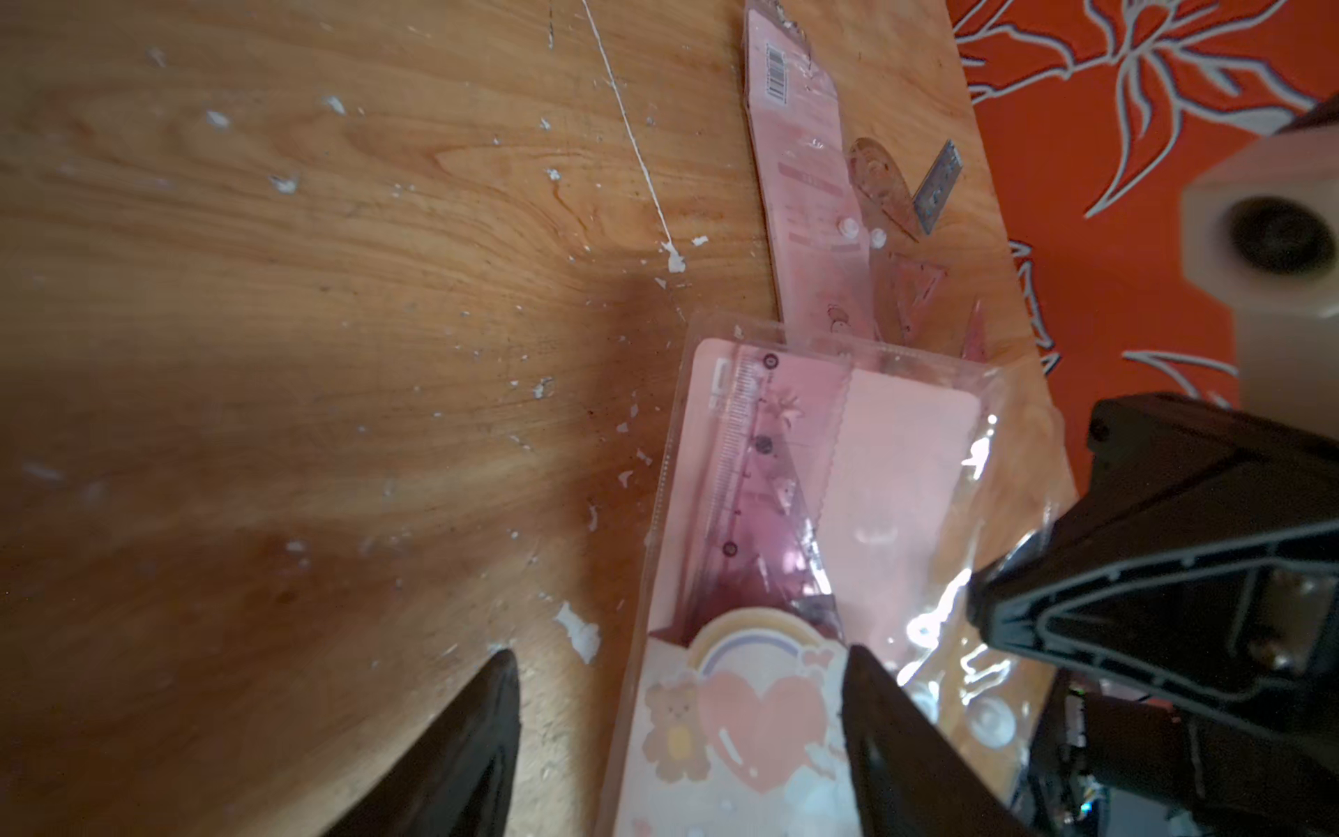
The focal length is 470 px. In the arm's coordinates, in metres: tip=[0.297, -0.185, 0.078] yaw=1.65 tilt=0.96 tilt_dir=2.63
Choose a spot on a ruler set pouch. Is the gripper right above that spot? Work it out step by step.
Ruler set pouch: at (830, 448)
Where the gripper would land: (548, 632)
Offset right in the image ≈ 0.039 m
Offset up in the image ≈ 0.045 m
Image right, in the arm's axes = (cos(yaw), sin(yaw)) = (cos(1.65), sin(1.65)) = (-0.079, 0.997)
Image up, in the arm's axes = (-sin(yaw), cos(yaw)) = (-0.997, -0.079)
Move = offset right · image right + offset up · image up = 0.039 · (-0.079, 0.997) + 0.045 · (-0.997, -0.079) = (-0.048, 0.035) m
Goal = tip + move = (0.297, -0.185) + (-0.048, 0.035) = (0.249, -0.150) m
Length of the move = √((-0.048)² + 0.035²) = 0.059 m
Lined up (within 0.02 m)? 0.059 ≥ 0.02, so no
